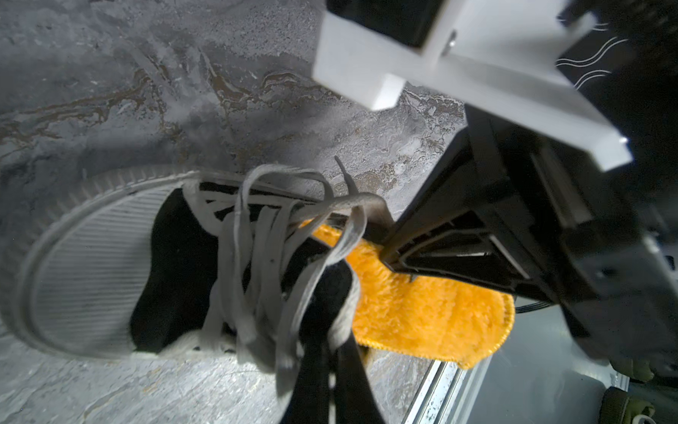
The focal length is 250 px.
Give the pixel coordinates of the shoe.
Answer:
(181,255)

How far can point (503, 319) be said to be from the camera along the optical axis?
0.17 m

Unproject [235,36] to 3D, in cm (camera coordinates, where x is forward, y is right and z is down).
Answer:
(19.2, -8.2, -13.0)

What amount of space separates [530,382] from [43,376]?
531 mm

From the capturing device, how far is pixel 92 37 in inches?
5.89

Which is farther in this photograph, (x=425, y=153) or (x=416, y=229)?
(x=425, y=153)

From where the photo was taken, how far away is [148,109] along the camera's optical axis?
165mm

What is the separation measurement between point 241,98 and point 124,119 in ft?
0.25

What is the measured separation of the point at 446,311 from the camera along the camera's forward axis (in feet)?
0.56

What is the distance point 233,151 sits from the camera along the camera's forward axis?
192 millimetres

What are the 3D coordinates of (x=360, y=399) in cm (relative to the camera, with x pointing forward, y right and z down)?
(6.4, 0.5, 4.2)

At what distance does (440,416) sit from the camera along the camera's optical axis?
300mm

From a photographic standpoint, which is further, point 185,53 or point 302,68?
point 302,68

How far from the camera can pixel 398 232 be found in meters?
0.14

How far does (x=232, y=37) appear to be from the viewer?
0.19 metres

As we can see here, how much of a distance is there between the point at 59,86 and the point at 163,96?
5.2 cm

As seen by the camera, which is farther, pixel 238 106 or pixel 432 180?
pixel 238 106

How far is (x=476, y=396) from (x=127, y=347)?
0.37 m
